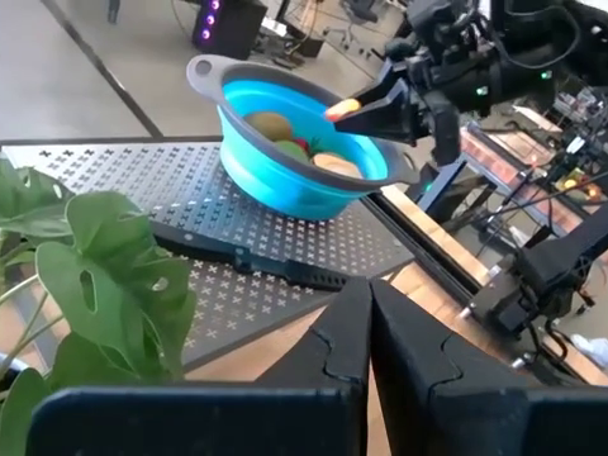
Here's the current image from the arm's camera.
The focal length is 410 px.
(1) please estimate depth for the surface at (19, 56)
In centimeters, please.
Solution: 218.7 centimeters.
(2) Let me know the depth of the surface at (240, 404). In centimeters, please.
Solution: 3.5 centimeters.
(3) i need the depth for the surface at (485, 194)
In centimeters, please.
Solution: 251.8 centimeters.
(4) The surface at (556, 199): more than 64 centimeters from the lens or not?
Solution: Yes.
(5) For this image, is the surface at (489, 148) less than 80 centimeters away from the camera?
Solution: No.
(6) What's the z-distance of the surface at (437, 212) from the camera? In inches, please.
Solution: 79.6 inches.
